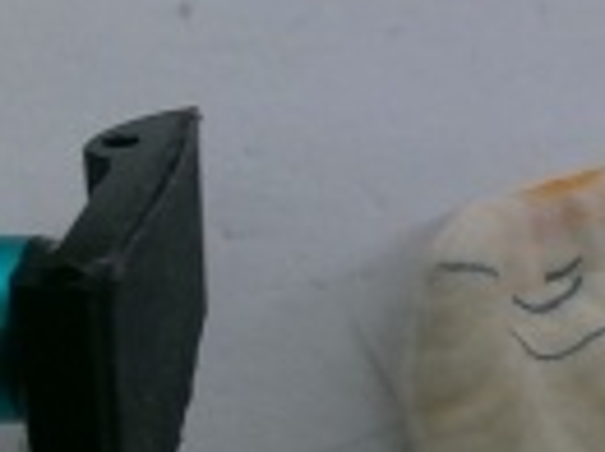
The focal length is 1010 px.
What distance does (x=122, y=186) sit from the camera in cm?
8.5

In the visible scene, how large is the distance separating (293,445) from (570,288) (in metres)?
0.044

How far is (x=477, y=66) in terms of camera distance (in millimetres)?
155

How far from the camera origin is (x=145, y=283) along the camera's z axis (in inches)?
3.07

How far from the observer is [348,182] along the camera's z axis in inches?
5.60

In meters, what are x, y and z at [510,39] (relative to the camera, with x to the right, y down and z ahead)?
(0.033, -0.030, 0.158)

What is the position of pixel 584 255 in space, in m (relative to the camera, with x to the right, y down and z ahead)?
(0.039, 0.004, 0.140)

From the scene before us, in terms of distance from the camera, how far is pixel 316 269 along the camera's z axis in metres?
0.135

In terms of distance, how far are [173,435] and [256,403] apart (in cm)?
3.8

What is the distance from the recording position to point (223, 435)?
4.85 inches

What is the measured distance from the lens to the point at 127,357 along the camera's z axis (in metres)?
0.074

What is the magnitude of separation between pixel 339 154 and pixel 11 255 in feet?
0.235

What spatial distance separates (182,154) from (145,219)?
0.047 ft

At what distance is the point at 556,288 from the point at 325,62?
0.159 ft

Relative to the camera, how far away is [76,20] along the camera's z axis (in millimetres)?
152

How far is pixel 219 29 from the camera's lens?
0.154 m

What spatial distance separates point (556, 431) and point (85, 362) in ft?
0.245

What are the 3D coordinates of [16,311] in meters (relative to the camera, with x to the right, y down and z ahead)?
(-0.020, 0.006, 0.073)
